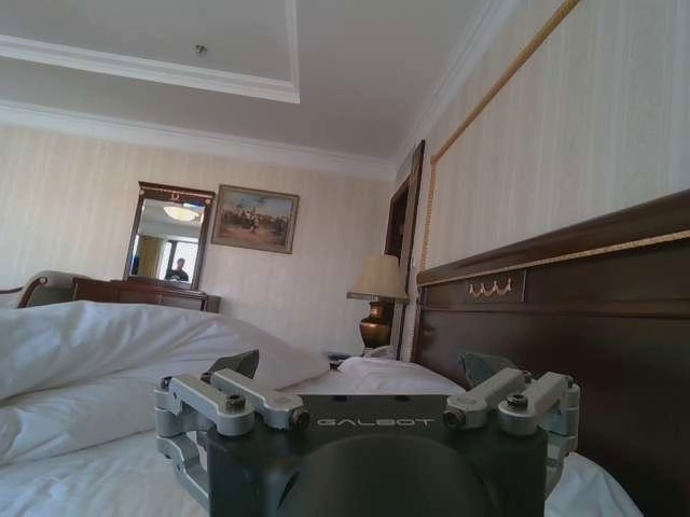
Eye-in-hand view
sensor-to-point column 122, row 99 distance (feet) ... 12.1
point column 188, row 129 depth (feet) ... 13.7
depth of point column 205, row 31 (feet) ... 9.1
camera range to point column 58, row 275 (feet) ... 11.2
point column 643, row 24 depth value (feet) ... 3.2
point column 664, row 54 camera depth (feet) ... 3.0
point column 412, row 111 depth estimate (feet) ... 10.8
